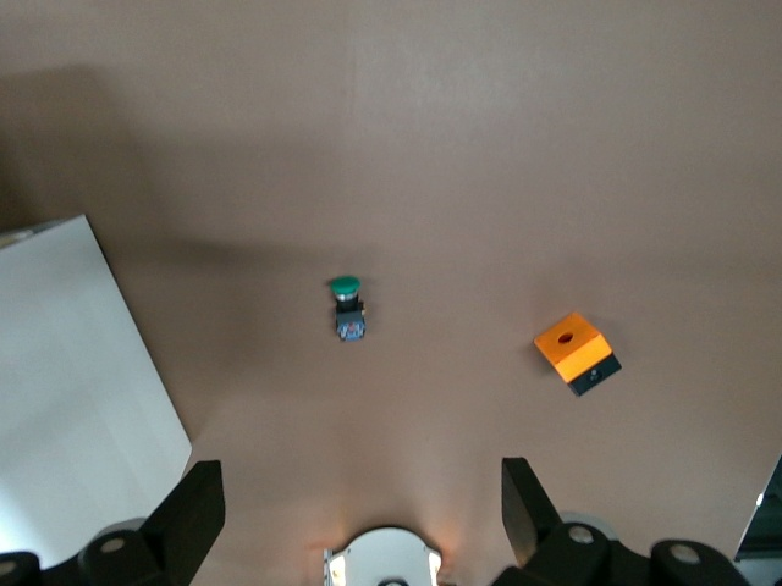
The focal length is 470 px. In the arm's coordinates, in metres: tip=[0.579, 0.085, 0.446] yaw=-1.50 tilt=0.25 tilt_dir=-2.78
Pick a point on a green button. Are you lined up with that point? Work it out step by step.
Green button: pixel (343, 286)
Going straight down, the gripper lands at: (353, 216)
Gap right in the picture ~ -0.015 m
Gap up in the picture ~ -0.083 m
Picture right, in the arm's axes = (cos(yaw), sin(yaw)) = (cos(-1.50), sin(-1.50)) = (0.071, -0.997)
Picture up, in the arm's axes = (-sin(yaw), cos(yaw)) = (0.997, 0.071)
Move = gap right * picture right + gap up * picture up = -0.015 * (0.071, -0.997) + (-0.083) * (0.997, 0.071) = (-0.084, 0.009) m
New position = tip + move = (0.579, 0.085) + (-0.084, 0.009) = (0.495, 0.094) m
Distance to move = sqrt((-0.084)**2 + 0.009**2) = 0.084 m
Lined up (within 0.02 m)? 0.084 >= 0.02, so no
